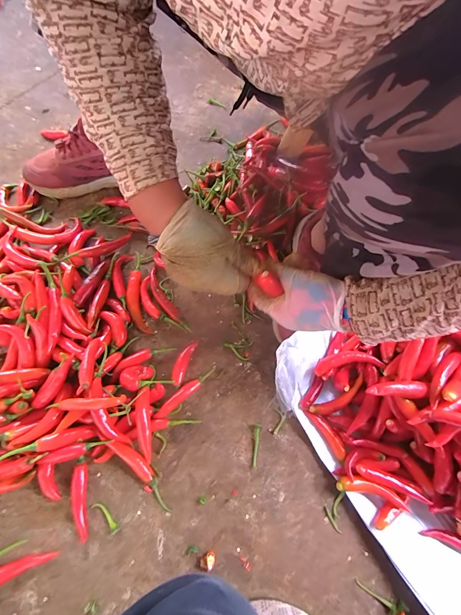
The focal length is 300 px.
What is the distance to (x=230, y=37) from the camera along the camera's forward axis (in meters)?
0.21

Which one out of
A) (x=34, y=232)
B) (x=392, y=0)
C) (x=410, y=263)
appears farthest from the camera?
(x=34, y=232)

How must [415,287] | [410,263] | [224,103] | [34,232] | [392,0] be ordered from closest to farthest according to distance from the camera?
[392,0], [410,263], [415,287], [34,232], [224,103]

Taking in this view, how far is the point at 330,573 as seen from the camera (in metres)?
0.38

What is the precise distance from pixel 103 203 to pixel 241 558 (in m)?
0.60

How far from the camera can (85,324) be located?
448 millimetres

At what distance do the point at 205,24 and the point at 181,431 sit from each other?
43.7 centimetres

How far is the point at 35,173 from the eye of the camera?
1.774 feet

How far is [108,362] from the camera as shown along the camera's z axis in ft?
1.47

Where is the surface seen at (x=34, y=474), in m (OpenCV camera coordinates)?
(-0.253, 0.216, 0.393)

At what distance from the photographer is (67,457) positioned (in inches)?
15.04

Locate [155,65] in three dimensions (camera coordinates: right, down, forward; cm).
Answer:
(-7.0, -22.5, 28.2)

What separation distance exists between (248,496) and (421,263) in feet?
1.16

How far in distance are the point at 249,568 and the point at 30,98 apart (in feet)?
3.16

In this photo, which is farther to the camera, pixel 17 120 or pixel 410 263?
pixel 17 120

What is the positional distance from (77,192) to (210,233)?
40.5 cm

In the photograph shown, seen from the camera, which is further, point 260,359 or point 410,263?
point 260,359

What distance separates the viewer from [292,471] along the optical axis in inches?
16.51

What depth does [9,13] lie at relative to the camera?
0.83 metres

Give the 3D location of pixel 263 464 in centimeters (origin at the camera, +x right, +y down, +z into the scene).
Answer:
(4.6, 21.7, 42.1)

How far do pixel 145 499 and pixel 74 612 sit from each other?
5.16 inches

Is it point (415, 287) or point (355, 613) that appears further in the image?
point (355, 613)

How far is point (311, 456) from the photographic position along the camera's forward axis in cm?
42.6
